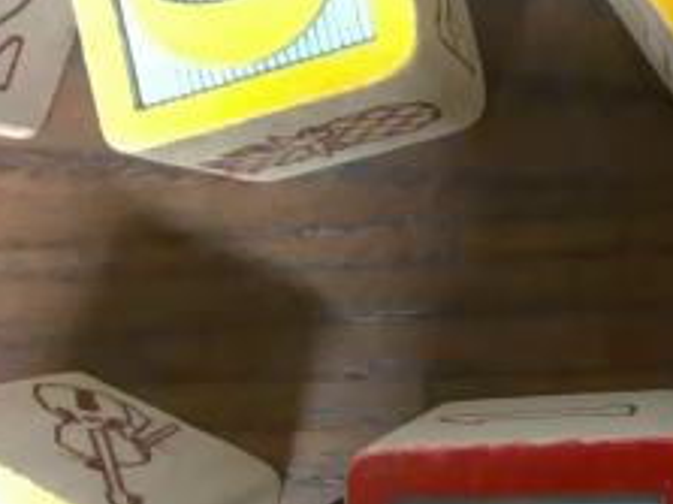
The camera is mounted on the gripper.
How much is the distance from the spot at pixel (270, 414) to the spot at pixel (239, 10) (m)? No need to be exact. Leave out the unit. 0.05
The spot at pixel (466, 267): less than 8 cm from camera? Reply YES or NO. NO.
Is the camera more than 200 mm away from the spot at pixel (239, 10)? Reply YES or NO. NO.
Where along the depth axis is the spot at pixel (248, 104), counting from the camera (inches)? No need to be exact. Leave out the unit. 3
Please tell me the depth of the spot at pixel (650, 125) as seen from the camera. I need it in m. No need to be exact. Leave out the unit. 0.10
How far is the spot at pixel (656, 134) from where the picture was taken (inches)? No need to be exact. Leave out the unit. 4
